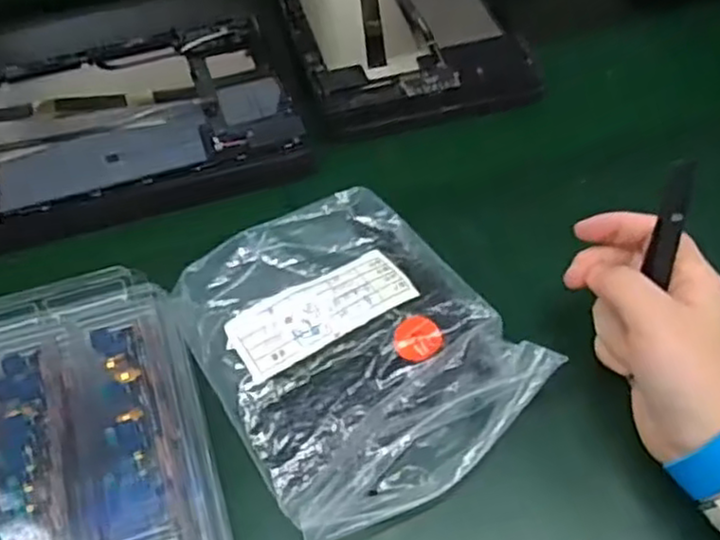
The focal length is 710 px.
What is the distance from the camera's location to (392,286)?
375 millimetres

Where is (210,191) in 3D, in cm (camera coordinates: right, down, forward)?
(-9.1, -4.7, 43.5)

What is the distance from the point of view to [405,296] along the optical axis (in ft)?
1.223

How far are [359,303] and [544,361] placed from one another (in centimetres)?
9.7

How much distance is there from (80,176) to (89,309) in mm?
117

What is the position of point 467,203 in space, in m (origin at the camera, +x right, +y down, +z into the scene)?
(0.066, -0.040, 0.431)

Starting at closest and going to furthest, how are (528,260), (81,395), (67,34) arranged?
(81,395)
(528,260)
(67,34)

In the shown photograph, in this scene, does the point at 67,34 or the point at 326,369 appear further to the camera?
the point at 67,34

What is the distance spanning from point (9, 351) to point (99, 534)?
10.4 cm

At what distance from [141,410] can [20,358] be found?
0.214 feet

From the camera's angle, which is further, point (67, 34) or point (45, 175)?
point (67, 34)

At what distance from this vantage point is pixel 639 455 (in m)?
0.324

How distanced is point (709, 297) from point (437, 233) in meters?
0.161

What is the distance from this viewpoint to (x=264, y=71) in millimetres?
489

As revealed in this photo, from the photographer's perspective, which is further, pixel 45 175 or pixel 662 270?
pixel 45 175

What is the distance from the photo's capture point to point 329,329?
0.360 meters

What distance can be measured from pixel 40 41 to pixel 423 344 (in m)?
0.764

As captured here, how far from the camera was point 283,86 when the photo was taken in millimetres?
476

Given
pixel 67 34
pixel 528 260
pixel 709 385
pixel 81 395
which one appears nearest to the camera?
pixel 709 385

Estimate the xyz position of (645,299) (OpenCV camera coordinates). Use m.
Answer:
(0.125, 0.013, 0.305)

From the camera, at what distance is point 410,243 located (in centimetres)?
40.7

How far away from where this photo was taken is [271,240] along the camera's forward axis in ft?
1.265

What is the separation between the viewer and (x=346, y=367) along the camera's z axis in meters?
0.353
